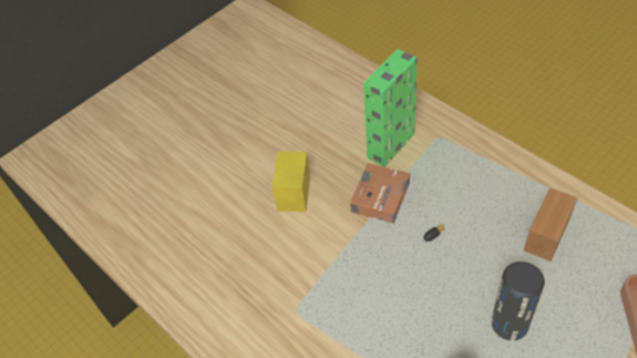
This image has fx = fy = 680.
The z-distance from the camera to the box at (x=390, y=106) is 1.062 m.
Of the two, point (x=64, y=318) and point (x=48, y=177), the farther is point (x=64, y=318).
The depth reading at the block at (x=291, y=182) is 1.072 m.
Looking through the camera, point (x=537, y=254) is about 1.020 m away.
